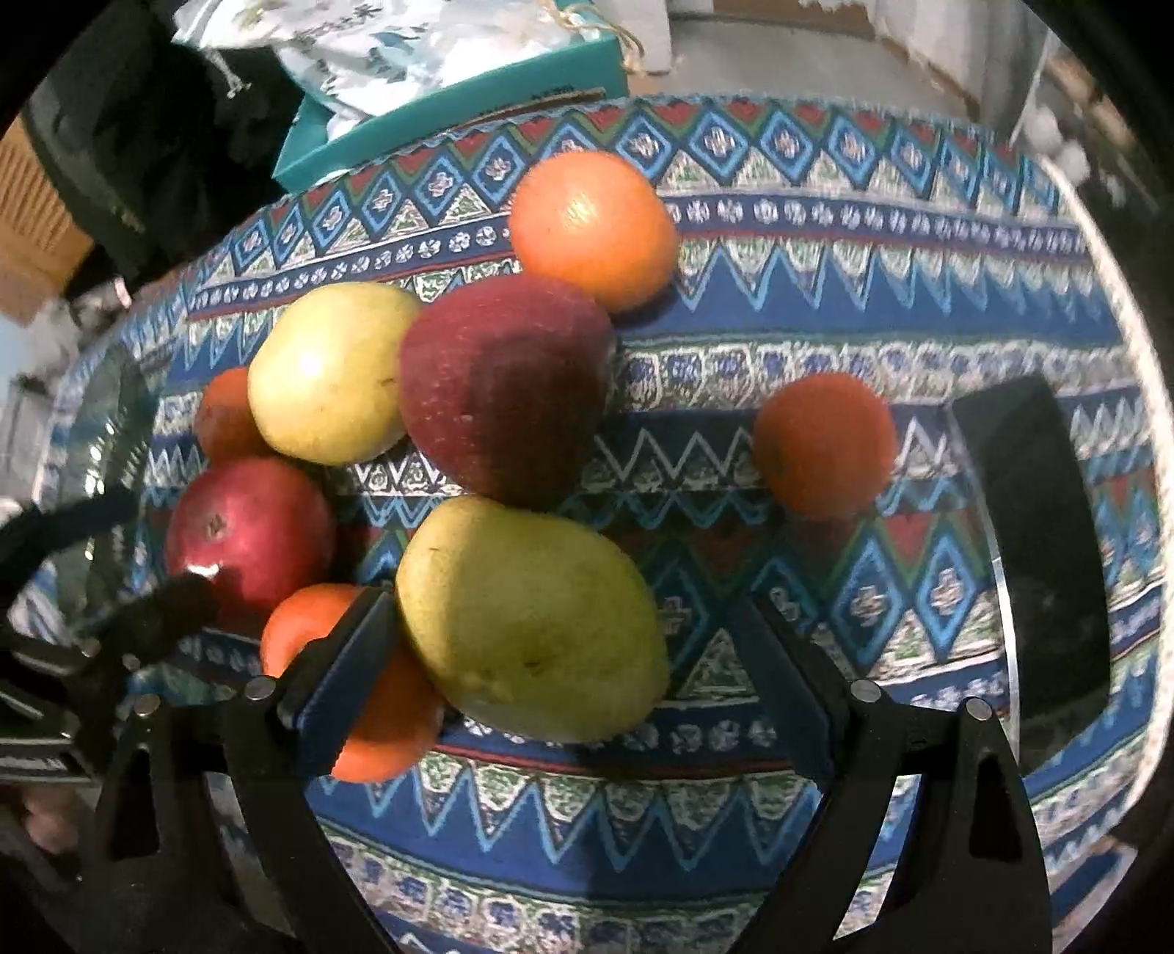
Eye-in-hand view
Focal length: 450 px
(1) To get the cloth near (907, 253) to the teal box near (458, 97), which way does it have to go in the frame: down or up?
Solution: Up
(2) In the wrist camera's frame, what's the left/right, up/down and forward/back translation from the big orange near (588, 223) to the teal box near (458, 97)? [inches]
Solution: Left by 3.9 in, up by 9.6 in, forward by 6.1 in
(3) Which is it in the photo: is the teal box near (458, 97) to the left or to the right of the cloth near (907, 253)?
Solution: Left
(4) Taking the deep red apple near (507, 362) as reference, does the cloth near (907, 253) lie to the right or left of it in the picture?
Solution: Right
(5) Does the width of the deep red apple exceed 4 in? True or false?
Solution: False
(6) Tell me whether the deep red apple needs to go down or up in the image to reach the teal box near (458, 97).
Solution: Up
